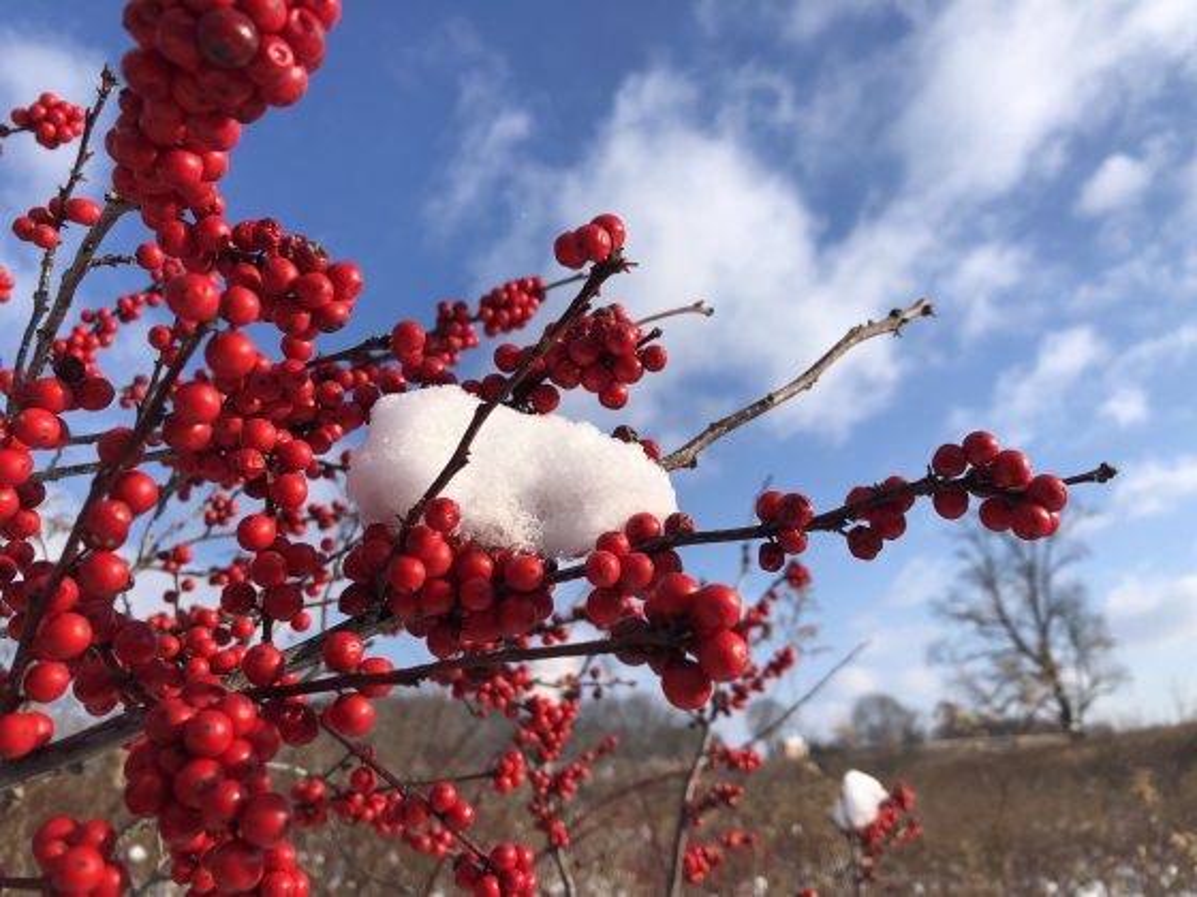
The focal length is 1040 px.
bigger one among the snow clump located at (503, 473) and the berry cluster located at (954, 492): The snow clump.
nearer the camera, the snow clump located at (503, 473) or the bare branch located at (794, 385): The snow clump.
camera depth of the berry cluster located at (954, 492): 19 cm.
